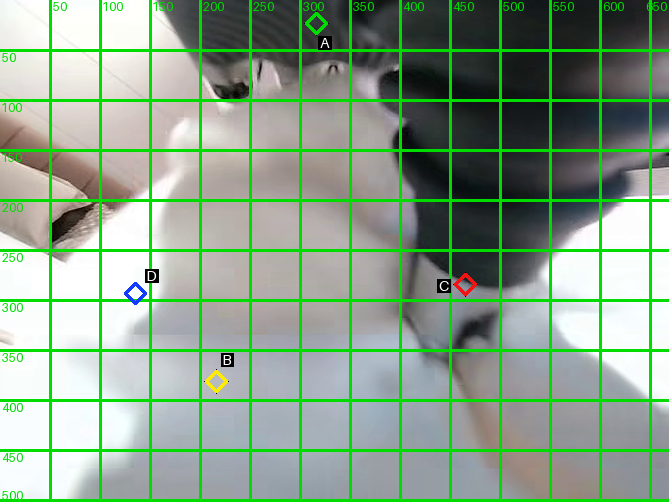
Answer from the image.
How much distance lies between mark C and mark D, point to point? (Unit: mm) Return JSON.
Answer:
{"estimate_mm": 90}
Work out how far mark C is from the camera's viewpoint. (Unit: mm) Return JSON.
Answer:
{"estimate_mm": 88}
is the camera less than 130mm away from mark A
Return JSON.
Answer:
{"estimate": true}
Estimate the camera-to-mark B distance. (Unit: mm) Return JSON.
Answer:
{"estimate_mm": 84}
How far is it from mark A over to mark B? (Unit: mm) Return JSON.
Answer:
{"estimate_mm": 86}
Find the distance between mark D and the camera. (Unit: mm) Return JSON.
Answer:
{"estimate_mm": 89}
